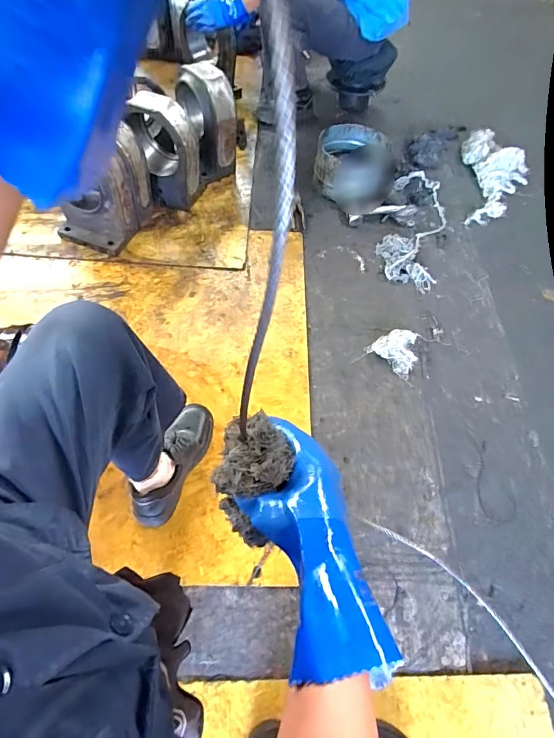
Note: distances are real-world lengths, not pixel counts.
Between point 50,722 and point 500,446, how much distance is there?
1022mm

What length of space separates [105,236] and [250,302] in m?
0.516

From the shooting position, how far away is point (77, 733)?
239 millimetres

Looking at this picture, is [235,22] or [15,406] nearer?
[15,406]

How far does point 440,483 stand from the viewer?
94.8 cm

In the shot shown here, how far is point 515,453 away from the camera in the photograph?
994mm

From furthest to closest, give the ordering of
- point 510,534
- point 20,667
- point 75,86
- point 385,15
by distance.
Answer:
point 385,15 → point 510,534 → point 20,667 → point 75,86

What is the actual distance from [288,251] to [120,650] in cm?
119.5

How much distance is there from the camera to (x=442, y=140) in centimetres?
165.3

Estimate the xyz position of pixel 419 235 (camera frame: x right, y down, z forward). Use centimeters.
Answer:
(48.3, -45.3, 138.0)

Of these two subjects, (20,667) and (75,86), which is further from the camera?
(20,667)

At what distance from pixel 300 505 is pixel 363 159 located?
1459mm

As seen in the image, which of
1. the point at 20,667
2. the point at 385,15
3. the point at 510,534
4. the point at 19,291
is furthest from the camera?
the point at 385,15

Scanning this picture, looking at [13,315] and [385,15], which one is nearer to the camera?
[13,315]

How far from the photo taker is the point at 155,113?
1.174 metres

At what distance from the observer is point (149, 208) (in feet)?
4.374

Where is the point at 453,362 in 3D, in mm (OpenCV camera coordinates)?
(492, -19, 1135)

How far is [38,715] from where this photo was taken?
23.4cm

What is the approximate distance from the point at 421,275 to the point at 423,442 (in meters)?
0.565

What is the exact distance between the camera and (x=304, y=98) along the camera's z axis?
1.675 metres

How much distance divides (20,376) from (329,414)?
2.289 ft

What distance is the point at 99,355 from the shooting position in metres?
0.528

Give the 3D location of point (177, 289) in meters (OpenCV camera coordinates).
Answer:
(-0.302, -0.242, 1.235)
